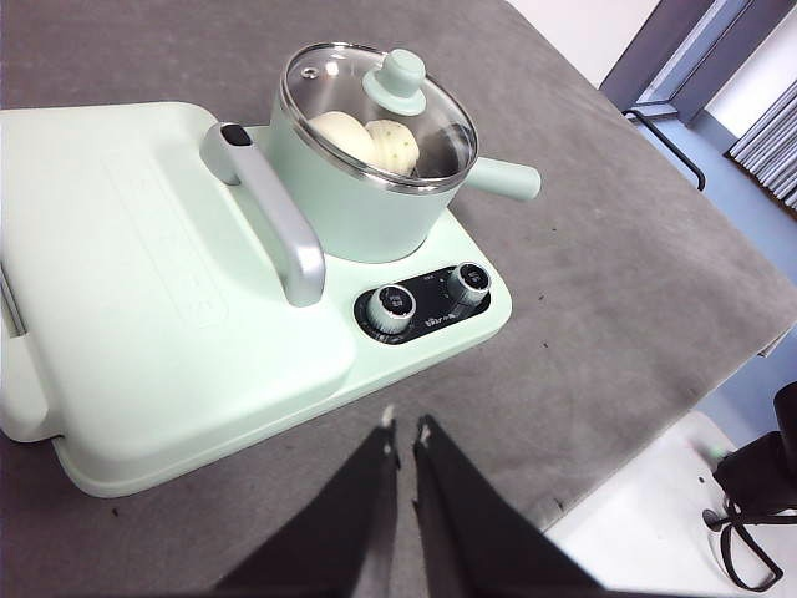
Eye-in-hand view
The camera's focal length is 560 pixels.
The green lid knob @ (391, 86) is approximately 4 centimetres in width.
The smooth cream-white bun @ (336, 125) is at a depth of 41 centimetres.
